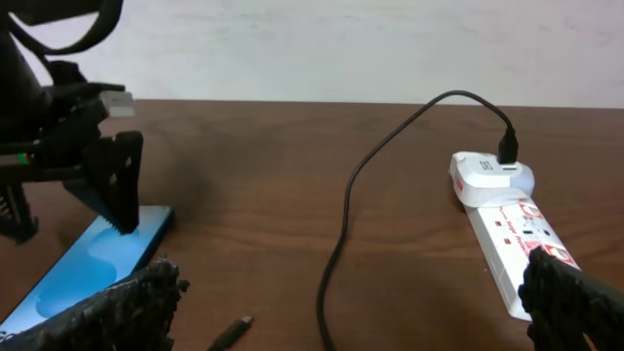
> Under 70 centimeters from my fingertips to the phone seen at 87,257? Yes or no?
yes
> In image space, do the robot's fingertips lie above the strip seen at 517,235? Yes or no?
no
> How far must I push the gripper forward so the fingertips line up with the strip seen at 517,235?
17.1 centimeters
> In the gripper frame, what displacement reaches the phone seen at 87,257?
left 22.4 centimeters, down 12.9 centimeters, forward 16.9 centimeters
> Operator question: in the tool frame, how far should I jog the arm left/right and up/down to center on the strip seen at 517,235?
right 14.8 centimeters, down 10.5 centimeters
